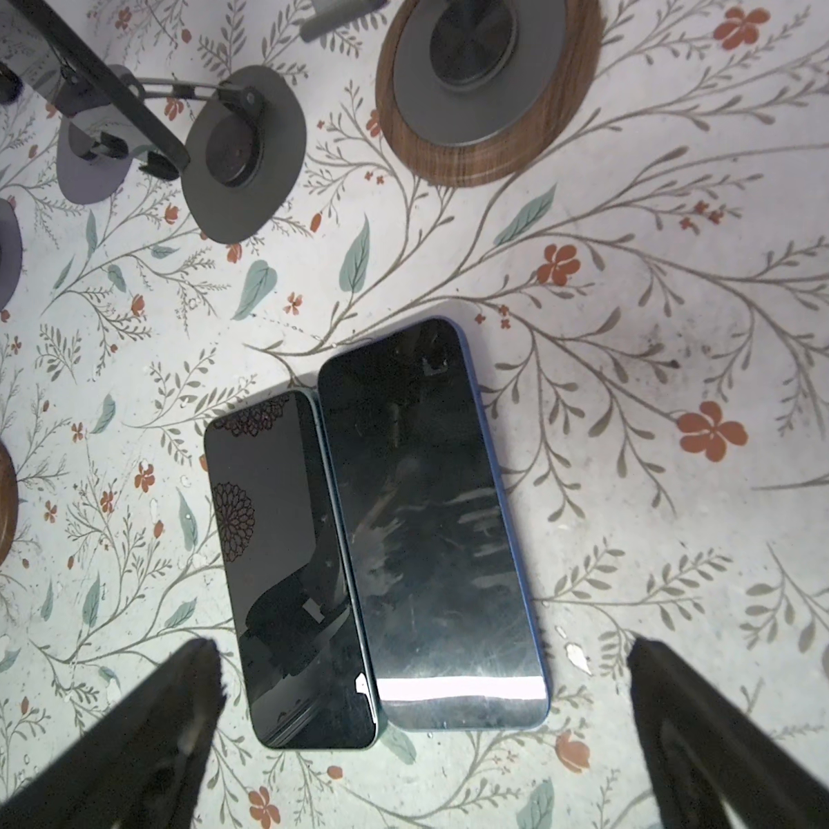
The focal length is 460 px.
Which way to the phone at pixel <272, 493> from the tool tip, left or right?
left
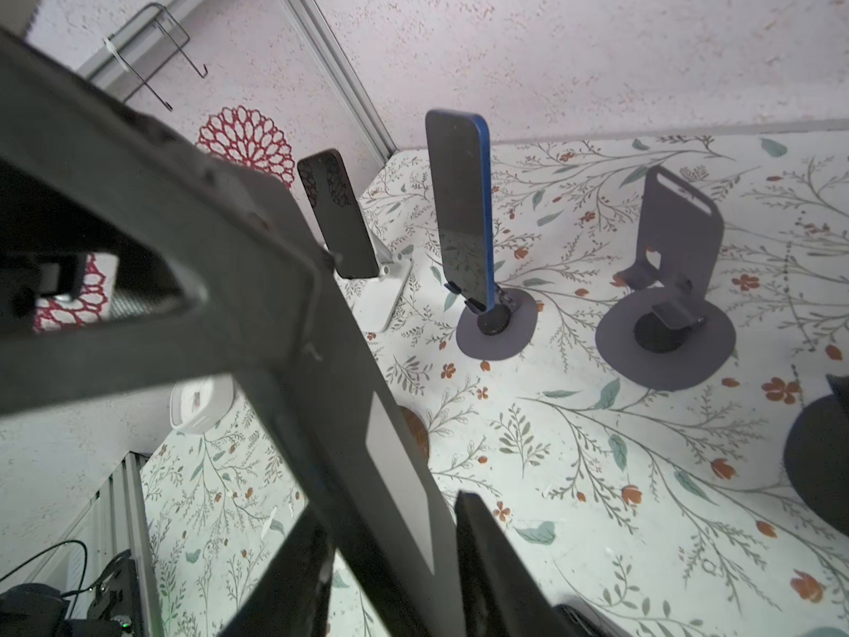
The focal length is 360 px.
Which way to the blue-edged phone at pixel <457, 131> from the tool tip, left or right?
right
